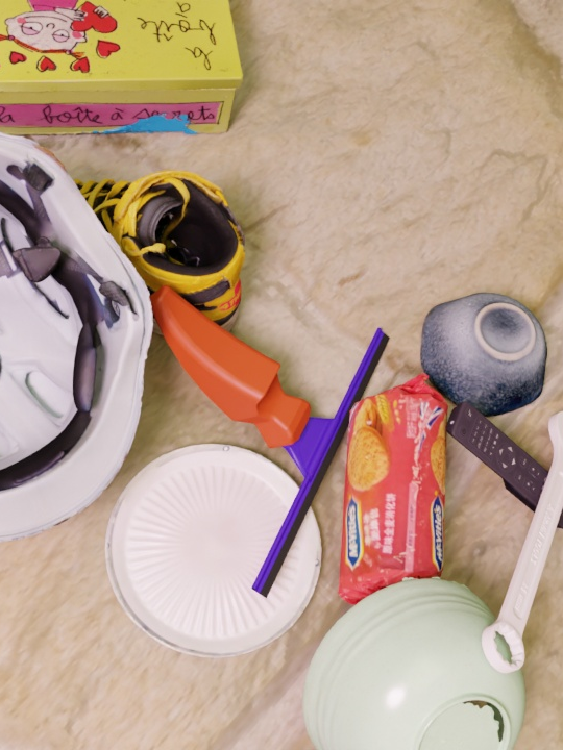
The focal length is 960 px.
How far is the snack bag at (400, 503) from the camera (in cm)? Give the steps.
Edges: (399, 385), (391, 585)
Real size ≈ 14.6 cm
Apparent size = √((399 − 391)² + (585 − 385)²) = 200 px
Depth = focal length × real size ÷ apparent size = 960 × 14.6 ÷ 200 = 70.1 cm
